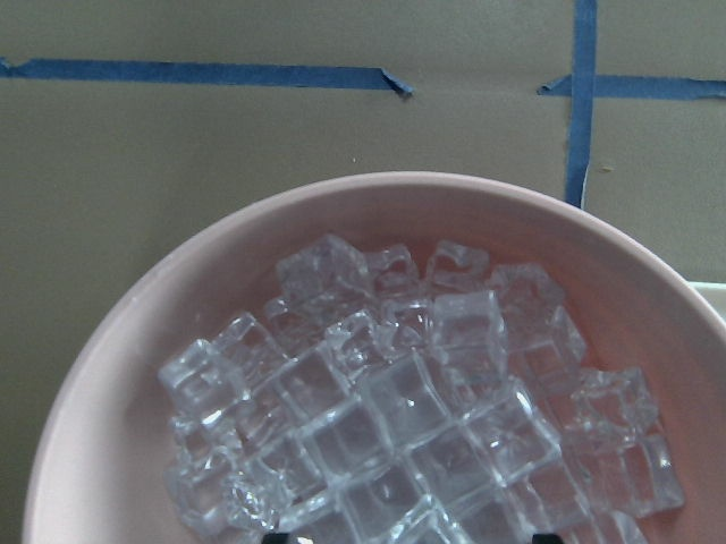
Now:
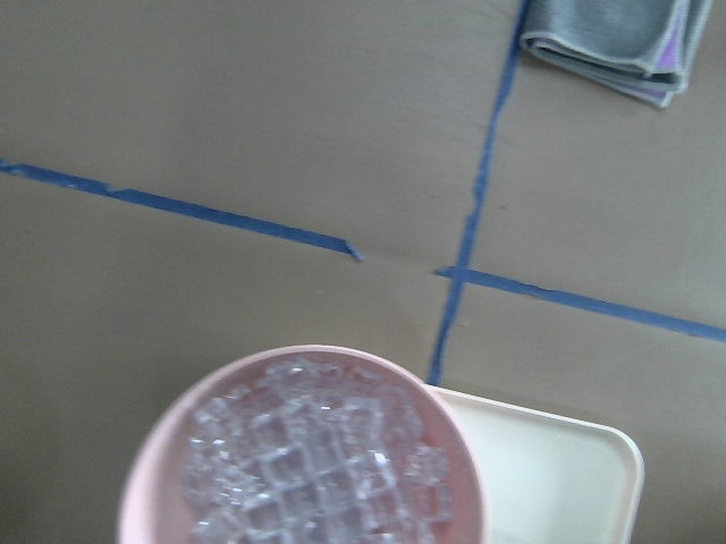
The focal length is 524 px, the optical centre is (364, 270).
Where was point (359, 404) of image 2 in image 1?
[457, 306]
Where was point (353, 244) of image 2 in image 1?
[393, 72]
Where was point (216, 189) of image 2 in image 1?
[163, 31]
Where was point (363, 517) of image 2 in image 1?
[511, 518]
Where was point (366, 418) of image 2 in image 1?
[478, 332]
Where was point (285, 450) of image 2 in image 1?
[337, 414]
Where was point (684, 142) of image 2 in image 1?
out of view
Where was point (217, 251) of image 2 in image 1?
[182, 126]
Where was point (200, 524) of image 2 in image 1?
out of view
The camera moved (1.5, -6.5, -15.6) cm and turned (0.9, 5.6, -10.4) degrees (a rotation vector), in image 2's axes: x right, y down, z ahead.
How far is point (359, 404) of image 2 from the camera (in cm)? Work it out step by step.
Same point in image 1: (457, 306)
Lens distortion: small
Corrected for the turn = (457, 306) rotated by (-0.9, -5.6, 10.4) degrees = (397, 325)
Shift in y = 325 − 404 = -79 px
Pixels from centre = 325 − 270 = 55 px
Depth = (focal length × move down − pixels from centre × move ahead) ÷ shift = (524 × (-6.5) − 55 × (-15.6)) ÷ (-79) = (-3406 − (-858)) ÷ (-79) = -2548 ÷ (-79) = 32.3 cm
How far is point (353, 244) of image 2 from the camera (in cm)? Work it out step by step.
Same point in image 1: (393, 72)
Lens distortion: small
Corrected for the turn = (393, 72) rotated by (-0.9, -5.6, 10.4) degrees = (376, 86)
Shift in y = 86 − 244 = -158 px
Pixels from centre = 86 − 270 = -184 px
Depth = (focal length × move down − pixels from centre × move ahead) ÷ shift = (524 × (-6.5) − (-184) × (-15.6)) ÷ (-158) = (-3406 − 2870.4) ÷ (-158) = -6276.4 ÷ (-158) = 39.7 cm
